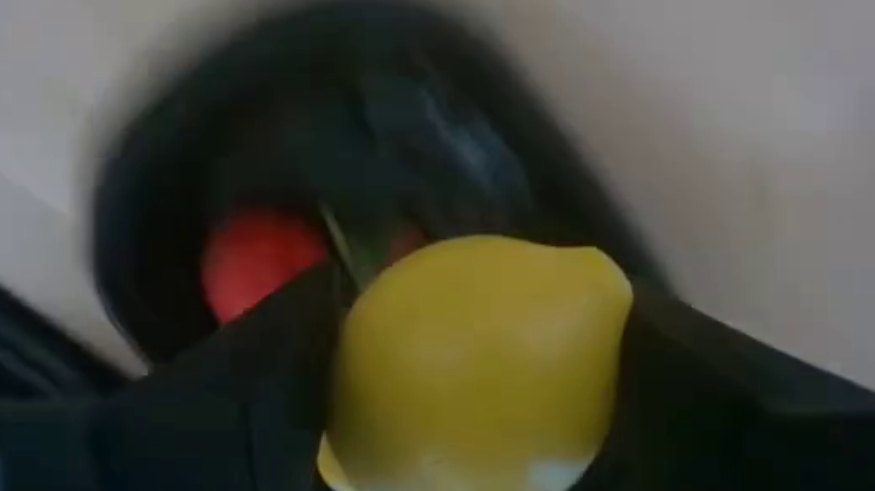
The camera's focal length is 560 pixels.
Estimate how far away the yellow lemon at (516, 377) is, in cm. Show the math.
Real size ≈ 4.3 cm
Endpoints: (338, 349), (616, 394)
Size in pixels = √((616 - 338)² + (394 - 349)²) = 282 px
Distance = focal length × real size / size in pixels = 560 × 4.3 / 282 = 8.5 cm
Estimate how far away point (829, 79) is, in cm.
18.9
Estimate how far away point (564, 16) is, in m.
0.189
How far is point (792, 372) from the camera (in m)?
0.061
